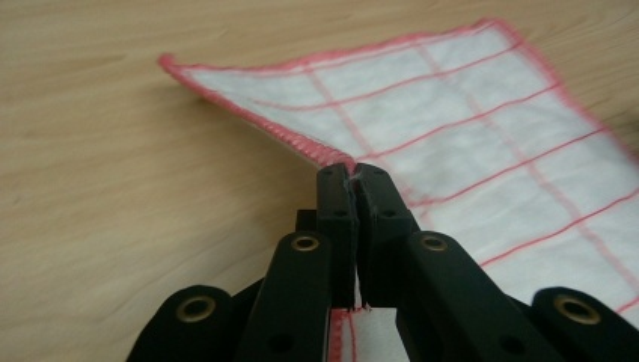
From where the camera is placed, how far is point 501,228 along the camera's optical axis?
0.181 meters

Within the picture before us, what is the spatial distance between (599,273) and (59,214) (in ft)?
0.901

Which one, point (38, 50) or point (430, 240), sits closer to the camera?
point (430, 240)

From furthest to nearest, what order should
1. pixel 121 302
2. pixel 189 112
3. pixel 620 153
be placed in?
pixel 620 153
pixel 189 112
pixel 121 302

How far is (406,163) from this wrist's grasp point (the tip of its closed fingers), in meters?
0.095

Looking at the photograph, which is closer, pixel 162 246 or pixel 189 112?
pixel 162 246

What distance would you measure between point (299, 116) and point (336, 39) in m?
0.089

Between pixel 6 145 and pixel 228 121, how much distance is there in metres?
0.111

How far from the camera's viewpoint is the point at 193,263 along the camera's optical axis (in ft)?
0.488

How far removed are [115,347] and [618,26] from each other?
489 mm

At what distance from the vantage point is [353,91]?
225 millimetres

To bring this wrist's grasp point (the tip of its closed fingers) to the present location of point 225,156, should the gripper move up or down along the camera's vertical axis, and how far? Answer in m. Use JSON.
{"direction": "up", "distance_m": 0.021}

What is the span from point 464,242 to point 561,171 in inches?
3.79

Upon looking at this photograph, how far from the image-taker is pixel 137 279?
0.142 meters

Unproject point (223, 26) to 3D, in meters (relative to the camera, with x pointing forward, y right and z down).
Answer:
(0.243, -0.072, -0.116)

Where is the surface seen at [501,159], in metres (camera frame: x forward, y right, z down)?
(0.208, 0.116, -0.014)

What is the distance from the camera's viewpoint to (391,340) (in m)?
0.143

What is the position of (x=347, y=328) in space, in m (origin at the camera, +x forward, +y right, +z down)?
(0.142, 0.012, 0.064)

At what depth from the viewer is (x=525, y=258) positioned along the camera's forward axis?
0.173 m

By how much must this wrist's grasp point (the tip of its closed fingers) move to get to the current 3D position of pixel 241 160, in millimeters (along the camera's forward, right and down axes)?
(68, -53, -19)

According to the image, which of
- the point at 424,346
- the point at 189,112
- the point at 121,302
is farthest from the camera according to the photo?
the point at 189,112

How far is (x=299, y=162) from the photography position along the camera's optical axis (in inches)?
7.34

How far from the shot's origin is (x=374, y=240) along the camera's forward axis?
79 millimetres

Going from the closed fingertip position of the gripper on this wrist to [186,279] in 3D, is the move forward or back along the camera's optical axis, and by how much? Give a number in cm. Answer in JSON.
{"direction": "forward", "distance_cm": 3.1}

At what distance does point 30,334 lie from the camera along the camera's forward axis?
126mm

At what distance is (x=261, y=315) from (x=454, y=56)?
0.890 feet

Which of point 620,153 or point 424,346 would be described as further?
point 620,153
